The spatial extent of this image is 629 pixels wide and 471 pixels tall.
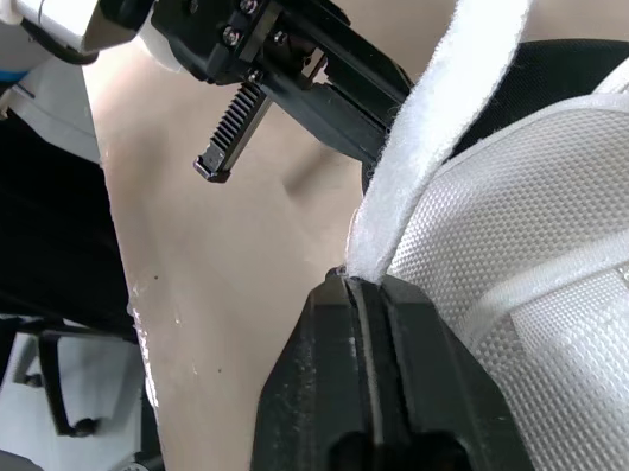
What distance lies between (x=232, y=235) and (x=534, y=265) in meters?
0.161

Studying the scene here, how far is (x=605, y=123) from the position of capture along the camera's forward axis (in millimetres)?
104

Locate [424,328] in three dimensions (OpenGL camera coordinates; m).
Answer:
(0.016, -0.014, -0.068)

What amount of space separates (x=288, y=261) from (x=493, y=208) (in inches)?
4.59

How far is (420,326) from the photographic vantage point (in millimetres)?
68

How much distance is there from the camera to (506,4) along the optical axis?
8.5 centimetres

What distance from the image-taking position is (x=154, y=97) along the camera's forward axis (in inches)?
12.00

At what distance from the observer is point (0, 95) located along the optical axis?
0.228m

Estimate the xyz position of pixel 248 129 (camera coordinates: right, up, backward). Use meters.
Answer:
(-0.025, 0.040, -0.176)

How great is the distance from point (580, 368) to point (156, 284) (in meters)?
0.216

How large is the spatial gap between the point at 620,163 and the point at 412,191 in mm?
48

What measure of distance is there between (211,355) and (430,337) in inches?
6.57

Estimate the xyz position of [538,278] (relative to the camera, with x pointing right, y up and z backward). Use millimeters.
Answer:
(46, -9, -93)

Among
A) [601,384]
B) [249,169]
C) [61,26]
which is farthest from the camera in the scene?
[249,169]

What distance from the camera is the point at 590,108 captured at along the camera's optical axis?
0.347 ft

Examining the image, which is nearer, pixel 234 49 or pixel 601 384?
pixel 601 384

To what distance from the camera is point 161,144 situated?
11.23 inches

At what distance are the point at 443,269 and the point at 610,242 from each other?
34 millimetres

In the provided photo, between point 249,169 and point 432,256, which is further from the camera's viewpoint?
point 249,169

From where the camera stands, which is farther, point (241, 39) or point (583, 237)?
point (241, 39)

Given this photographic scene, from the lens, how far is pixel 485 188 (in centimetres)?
10.6

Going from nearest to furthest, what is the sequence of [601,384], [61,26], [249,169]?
[601,384], [61,26], [249,169]

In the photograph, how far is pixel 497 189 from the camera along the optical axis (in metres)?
0.105
